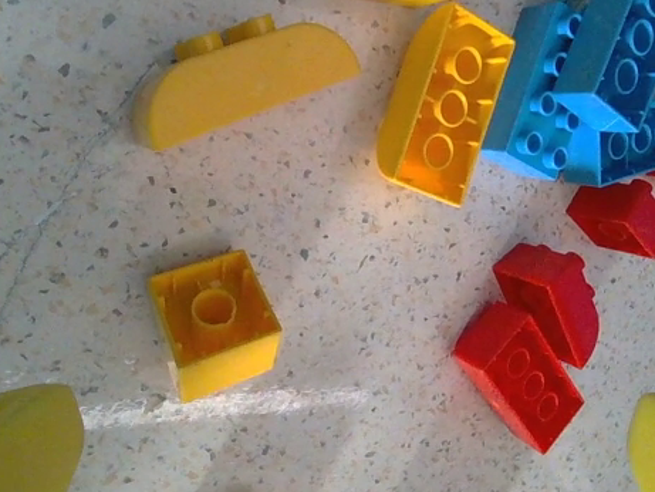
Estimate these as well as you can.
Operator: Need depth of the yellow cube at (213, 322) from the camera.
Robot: ~17 cm
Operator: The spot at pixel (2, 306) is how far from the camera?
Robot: ~16 cm
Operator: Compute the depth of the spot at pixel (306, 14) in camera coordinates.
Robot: ~18 cm
